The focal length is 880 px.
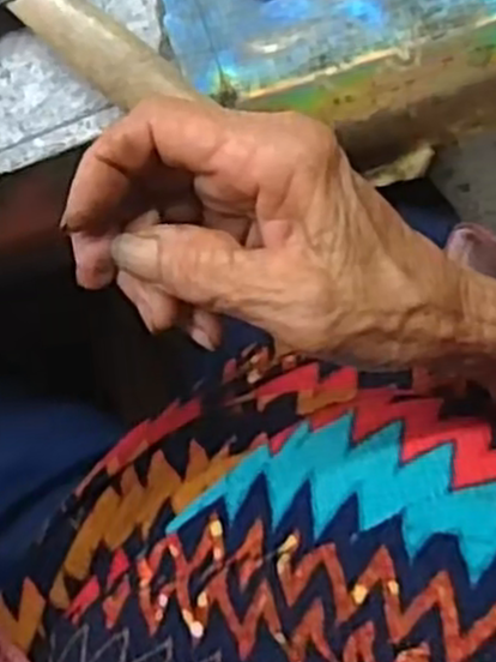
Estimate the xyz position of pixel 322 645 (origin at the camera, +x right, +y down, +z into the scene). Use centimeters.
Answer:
(2.0, 9.0, 29.6)

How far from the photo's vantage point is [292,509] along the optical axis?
32.5 cm

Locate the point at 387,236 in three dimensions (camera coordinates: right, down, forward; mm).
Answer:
(37, -27, 247)

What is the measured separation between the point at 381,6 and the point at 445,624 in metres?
0.24

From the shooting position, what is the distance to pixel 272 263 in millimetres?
238

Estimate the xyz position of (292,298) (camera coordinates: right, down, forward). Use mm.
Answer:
(11, -9, 232)

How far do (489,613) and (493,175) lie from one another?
0.71m

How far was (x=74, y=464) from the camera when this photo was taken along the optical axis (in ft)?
1.64

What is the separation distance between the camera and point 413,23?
378 millimetres

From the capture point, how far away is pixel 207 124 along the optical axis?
0.23 m

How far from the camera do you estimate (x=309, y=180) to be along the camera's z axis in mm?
234

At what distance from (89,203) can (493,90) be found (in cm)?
22.8

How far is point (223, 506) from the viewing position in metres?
0.34

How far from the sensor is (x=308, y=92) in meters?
0.38

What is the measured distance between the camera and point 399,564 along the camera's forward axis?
293 mm
